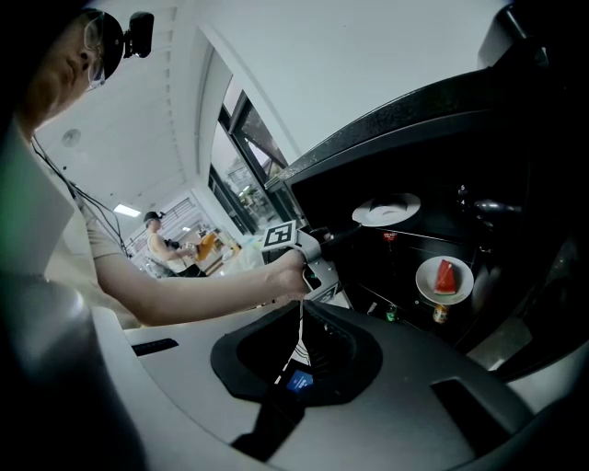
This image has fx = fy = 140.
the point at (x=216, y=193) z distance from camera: 314.6 cm.
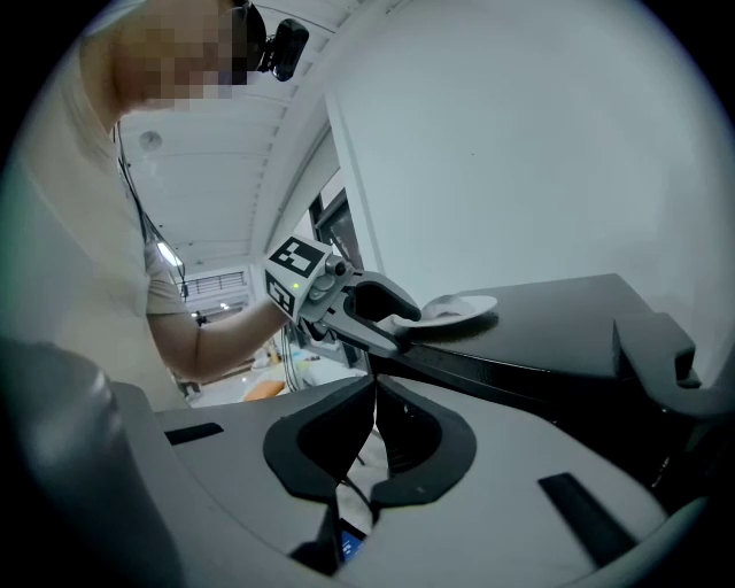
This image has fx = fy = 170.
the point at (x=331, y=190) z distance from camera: 139.6 cm.
